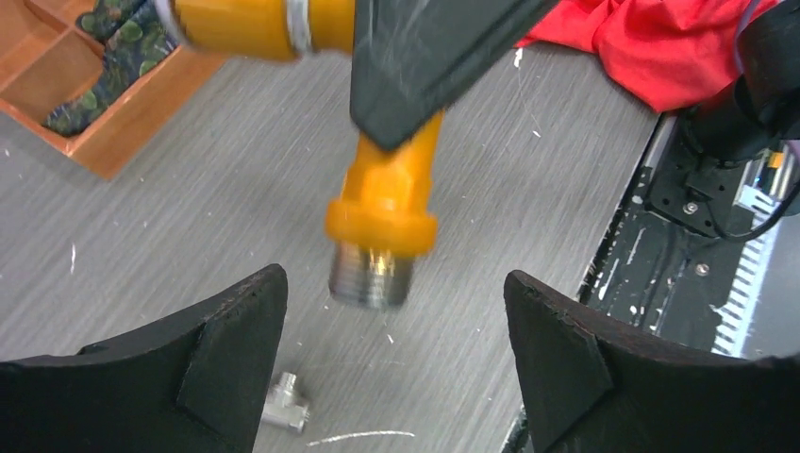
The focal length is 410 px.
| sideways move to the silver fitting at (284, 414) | Left 7.9 centimetres. |
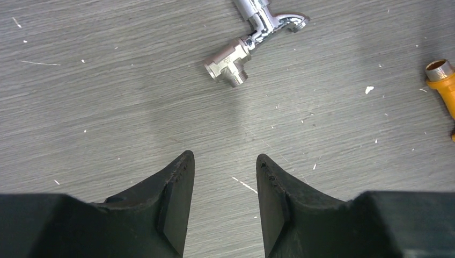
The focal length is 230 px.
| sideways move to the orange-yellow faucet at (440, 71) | Right 22.3 centimetres. |
